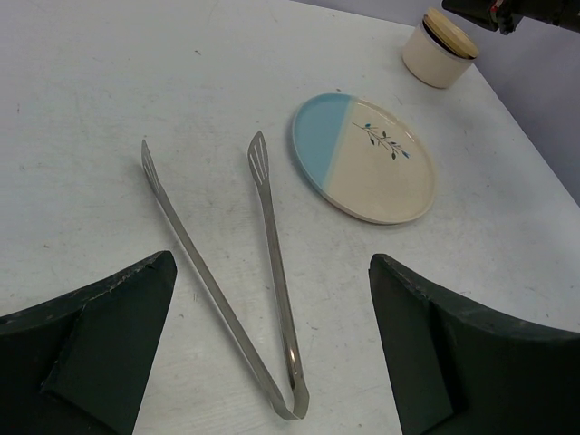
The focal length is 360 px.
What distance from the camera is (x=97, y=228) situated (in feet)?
1.01

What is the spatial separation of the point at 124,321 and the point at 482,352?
0.09m

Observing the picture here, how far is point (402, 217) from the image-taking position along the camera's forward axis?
16.85 inches

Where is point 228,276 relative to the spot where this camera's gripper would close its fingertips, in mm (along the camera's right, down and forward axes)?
(-44, 34, 176)

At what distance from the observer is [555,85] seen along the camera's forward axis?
2.141ft

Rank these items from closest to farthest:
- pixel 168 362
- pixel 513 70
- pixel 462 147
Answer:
pixel 168 362 < pixel 462 147 < pixel 513 70

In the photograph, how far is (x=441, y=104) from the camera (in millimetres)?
610

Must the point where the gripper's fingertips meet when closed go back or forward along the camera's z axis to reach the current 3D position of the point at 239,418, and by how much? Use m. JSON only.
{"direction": "forward", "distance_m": 0.122}

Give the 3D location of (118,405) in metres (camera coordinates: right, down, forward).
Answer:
(-0.048, 0.053, 0.102)

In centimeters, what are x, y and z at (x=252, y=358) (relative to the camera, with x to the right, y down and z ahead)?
(-2.6, 11.5, 29.7)

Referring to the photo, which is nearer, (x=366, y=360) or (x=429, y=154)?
(x=366, y=360)

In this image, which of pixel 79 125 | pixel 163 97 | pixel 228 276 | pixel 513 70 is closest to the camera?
pixel 228 276

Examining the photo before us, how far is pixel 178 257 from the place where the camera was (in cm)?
31.9

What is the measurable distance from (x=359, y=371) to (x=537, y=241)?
36.6 cm

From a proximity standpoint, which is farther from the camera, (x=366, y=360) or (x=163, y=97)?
(x=163, y=97)

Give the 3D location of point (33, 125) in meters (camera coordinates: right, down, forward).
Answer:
(-0.237, -0.091, 0.335)

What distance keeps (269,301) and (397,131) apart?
12.81 inches

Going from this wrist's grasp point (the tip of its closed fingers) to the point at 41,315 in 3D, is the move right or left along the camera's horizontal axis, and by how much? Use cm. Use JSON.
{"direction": "left", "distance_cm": 5.0}

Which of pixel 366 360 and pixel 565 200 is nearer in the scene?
pixel 366 360

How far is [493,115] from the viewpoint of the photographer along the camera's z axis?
2.147ft

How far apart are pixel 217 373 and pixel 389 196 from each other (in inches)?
11.27

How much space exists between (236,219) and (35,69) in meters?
0.26

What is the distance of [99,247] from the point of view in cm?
30.0

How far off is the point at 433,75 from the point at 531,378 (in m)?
0.66

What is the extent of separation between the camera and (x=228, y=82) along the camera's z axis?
1.499ft

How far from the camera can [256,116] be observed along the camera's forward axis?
441 mm

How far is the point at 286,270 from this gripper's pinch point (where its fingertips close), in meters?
0.20
